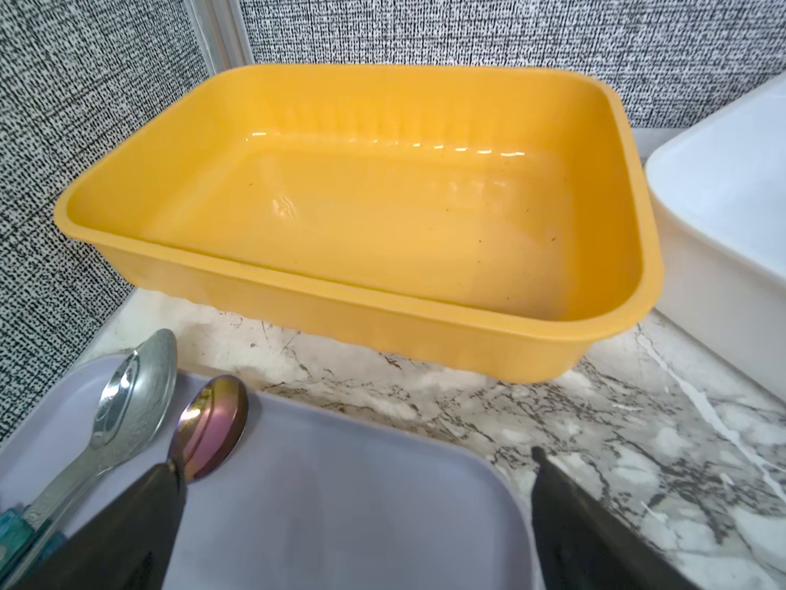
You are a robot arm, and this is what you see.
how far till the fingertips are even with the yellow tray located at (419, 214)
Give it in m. 0.213 m.
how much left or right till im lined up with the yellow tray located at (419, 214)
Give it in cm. Right: 5.9 cm.
